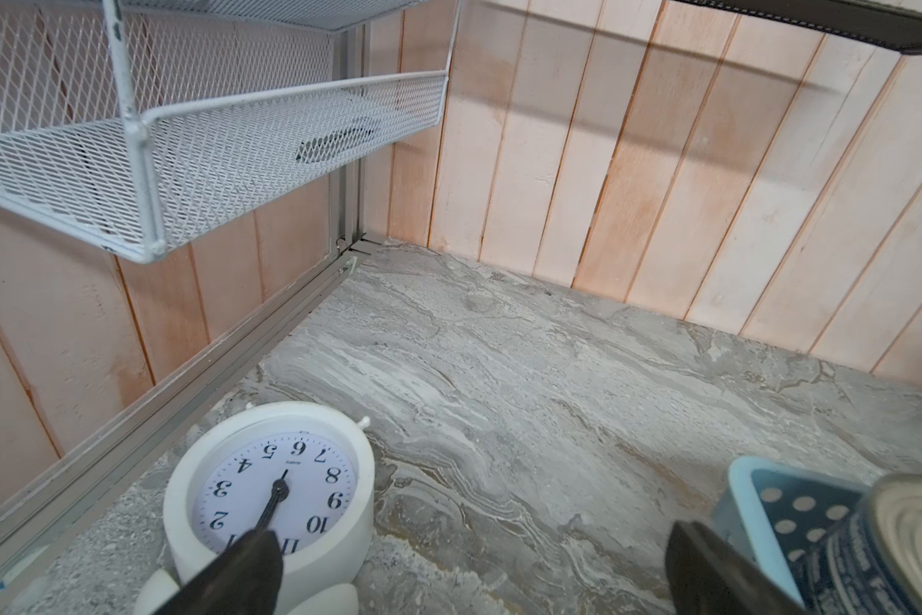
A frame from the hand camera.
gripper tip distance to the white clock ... 130mm
